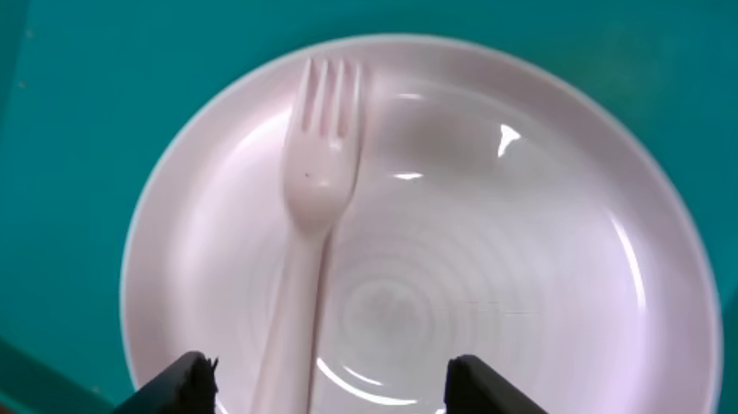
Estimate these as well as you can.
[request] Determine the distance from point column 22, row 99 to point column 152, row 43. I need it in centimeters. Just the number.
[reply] 6.6
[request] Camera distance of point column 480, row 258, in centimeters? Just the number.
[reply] 16.3
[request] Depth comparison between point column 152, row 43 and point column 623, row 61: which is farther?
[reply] point column 152, row 43
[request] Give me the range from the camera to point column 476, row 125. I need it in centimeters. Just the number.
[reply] 15.2
